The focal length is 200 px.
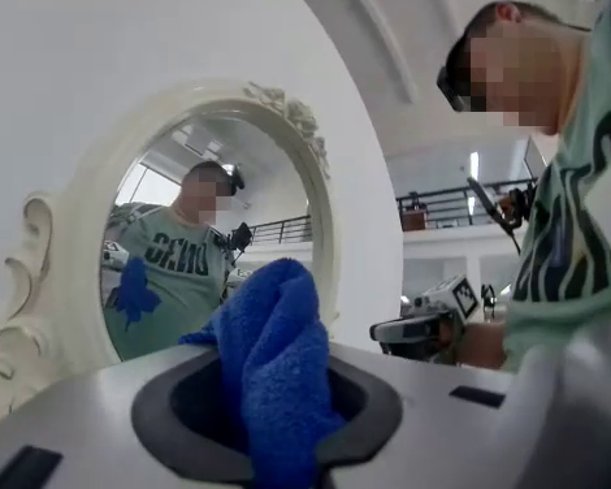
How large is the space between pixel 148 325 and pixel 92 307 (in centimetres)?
7.9

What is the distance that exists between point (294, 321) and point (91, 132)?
0.27 metres

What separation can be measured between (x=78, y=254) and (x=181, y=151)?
20.0cm

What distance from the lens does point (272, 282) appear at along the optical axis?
94 millimetres

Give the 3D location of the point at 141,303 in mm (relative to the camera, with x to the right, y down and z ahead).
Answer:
(-197, 77, 183)

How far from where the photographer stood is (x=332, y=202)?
0.52 metres

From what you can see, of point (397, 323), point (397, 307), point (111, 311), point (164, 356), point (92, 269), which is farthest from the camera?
point (397, 307)

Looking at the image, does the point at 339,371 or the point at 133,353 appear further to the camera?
the point at 133,353

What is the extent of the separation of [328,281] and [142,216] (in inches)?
16.59

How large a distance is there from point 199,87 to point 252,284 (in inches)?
12.34

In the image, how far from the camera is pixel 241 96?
283 mm

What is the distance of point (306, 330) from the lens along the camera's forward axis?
0.276ft

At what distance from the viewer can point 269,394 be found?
62mm

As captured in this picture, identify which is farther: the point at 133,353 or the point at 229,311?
the point at 133,353

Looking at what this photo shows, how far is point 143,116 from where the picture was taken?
157 mm

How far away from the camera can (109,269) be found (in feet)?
0.51

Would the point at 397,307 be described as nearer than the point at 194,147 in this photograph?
No

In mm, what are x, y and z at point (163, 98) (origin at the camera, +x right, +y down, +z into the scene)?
(-176, -195, 175)

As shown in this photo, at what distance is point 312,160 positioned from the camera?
1.551ft

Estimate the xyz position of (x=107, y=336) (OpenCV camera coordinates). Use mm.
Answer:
(-218, 111, 142)

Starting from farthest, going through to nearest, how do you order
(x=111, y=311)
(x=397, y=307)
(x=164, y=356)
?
(x=397, y=307) → (x=111, y=311) → (x=164, y=356)

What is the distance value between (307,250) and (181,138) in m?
0.38

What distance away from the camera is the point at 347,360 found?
3.17 inches
